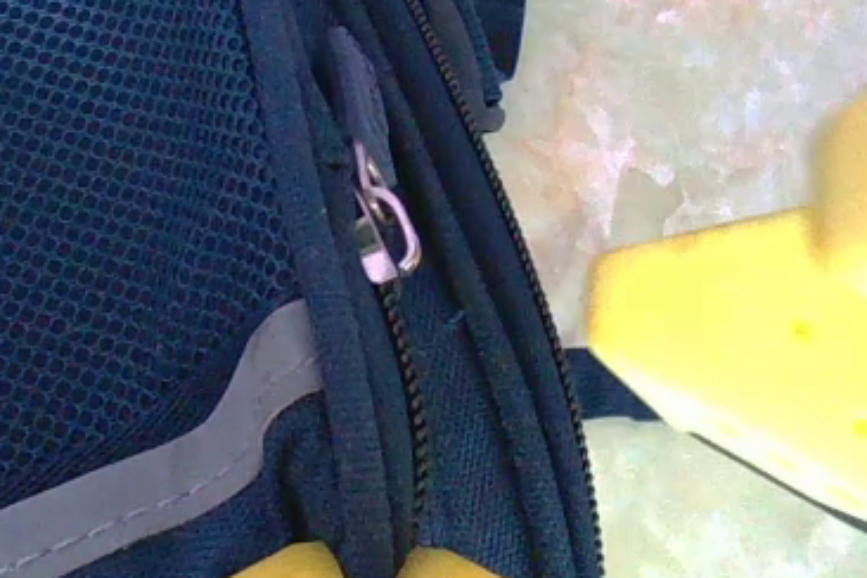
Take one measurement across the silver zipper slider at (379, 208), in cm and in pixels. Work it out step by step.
Actual size: about 1.4 cm
Edge pixels: (364, 146), (397, 279)
Apparent size = sqrt((397 - 364)^2 + (279 - 146)^2) = 137 px
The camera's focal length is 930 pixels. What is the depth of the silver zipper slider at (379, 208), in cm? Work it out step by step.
Depth = focal length * actual size / apparent size = 930 * 1.4 / 137 = 9.5 cm
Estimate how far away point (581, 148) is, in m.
0.346
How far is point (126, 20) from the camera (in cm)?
10.8
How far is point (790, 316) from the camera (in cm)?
14.5
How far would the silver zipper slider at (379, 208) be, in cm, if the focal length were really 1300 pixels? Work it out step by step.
Depth = focal length * actual size / apparent size = 1300 * 1.4 / 137 = 13.3 cm
